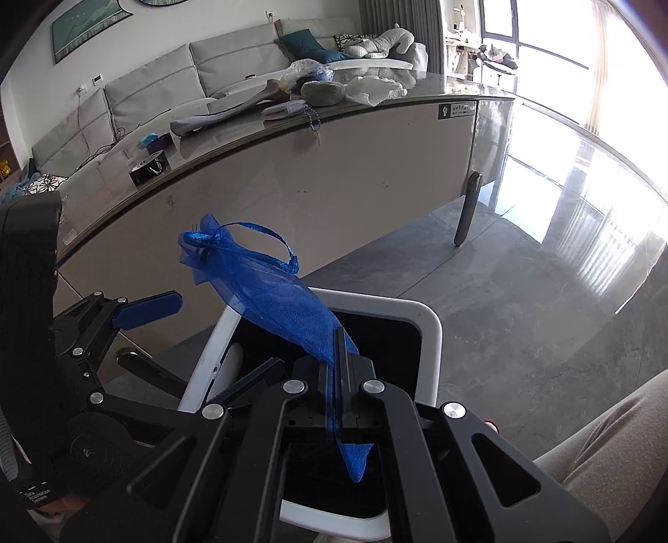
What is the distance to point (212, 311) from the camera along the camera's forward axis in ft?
1.152

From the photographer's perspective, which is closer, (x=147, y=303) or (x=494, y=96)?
(x=147, y=303)

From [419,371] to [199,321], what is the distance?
1.045 feet

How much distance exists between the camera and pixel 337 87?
248 mm

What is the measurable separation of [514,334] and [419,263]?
29.4 cm

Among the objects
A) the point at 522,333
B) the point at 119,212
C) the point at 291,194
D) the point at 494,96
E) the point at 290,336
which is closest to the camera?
the point at 290,336

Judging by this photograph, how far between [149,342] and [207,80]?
6.269 ft

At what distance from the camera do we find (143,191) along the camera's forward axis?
0.636 ft

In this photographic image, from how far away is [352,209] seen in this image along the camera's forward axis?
37.0cm

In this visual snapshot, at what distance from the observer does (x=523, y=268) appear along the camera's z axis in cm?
55.9

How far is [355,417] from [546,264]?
2.593ft

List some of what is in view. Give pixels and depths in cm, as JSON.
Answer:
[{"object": "small black box", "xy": [146, 169], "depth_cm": 19.7}, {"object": "long beige table", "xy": [292, 176], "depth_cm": 28.2}, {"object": "pouch", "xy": [272, 288], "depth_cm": 10.7}]

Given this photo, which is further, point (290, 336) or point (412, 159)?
point (412, 159)

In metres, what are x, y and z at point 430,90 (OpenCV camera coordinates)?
(0.165, -0.314, 0.329)

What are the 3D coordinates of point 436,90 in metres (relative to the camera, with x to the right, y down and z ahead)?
(0.175, -0.314, 0.327)

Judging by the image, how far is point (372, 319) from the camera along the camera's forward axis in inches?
8.68

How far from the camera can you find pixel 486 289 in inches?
21.17

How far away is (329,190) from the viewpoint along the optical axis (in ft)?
1.065
